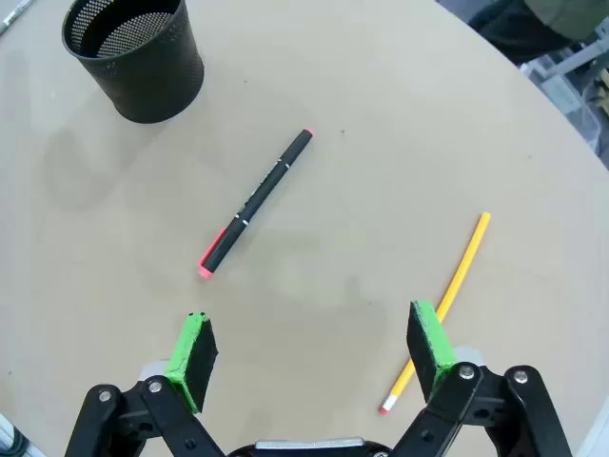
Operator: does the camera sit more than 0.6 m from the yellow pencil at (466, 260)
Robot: no
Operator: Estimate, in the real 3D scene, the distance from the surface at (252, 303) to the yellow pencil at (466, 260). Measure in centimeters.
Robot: 17.2 cm or so.
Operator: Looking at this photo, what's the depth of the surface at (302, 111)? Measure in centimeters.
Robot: Roughly 25.8 cm from the viewpoint.
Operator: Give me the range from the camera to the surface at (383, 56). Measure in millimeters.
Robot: Around 273 mm.
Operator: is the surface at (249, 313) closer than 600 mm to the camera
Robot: yes
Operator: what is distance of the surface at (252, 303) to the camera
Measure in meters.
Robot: The depth is 0.241 m.
